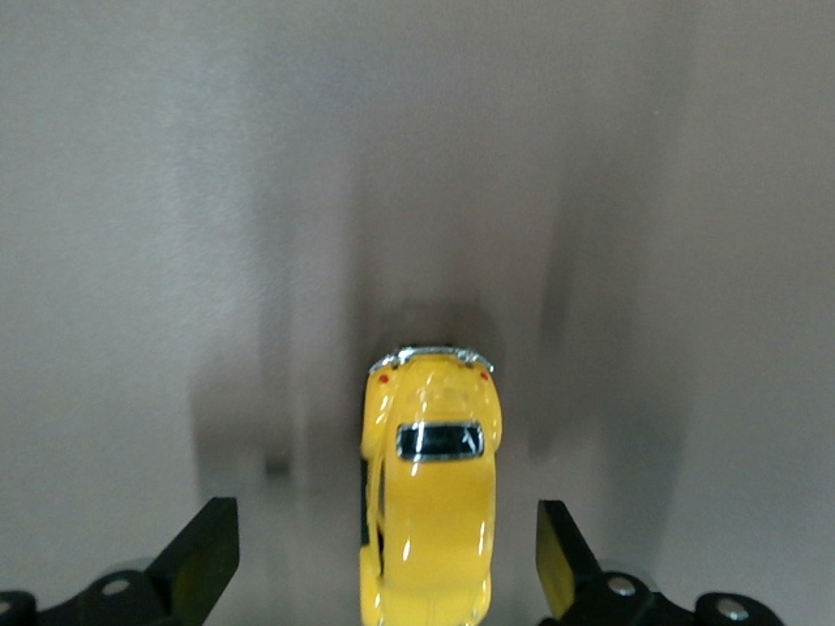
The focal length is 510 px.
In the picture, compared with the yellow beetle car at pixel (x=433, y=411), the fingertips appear lower.
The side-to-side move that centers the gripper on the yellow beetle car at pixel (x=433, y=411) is 1.4 centimeters to the right.
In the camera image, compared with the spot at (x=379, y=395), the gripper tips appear lower.
